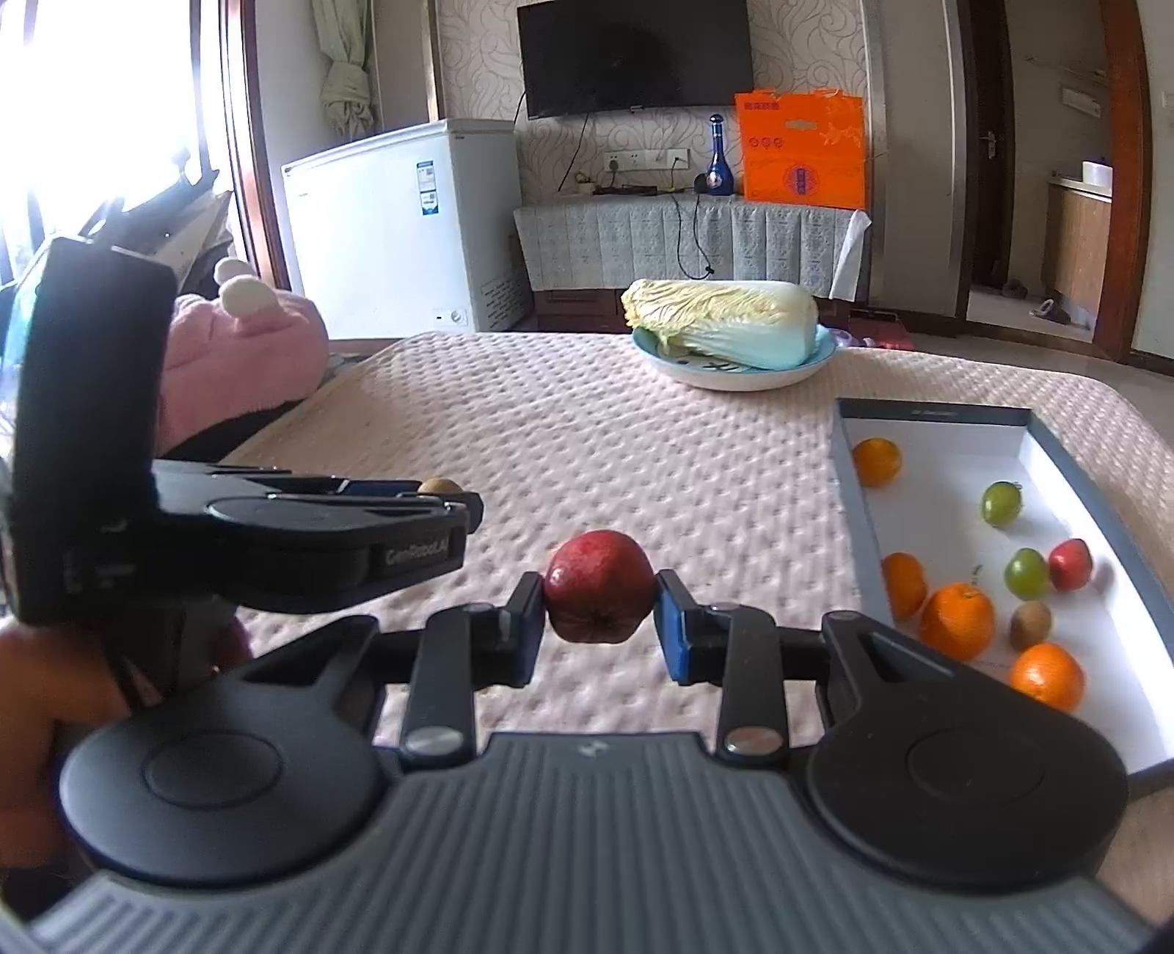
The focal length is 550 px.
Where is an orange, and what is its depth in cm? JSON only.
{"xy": [960, 614], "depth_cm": 19.6}
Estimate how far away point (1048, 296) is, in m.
2.418
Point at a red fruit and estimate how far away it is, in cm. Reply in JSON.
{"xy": [601, 581], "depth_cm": 12.7}
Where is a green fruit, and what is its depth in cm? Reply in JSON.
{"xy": [1004, 498], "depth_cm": 26.7}
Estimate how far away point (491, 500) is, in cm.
36.7
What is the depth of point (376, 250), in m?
1.822
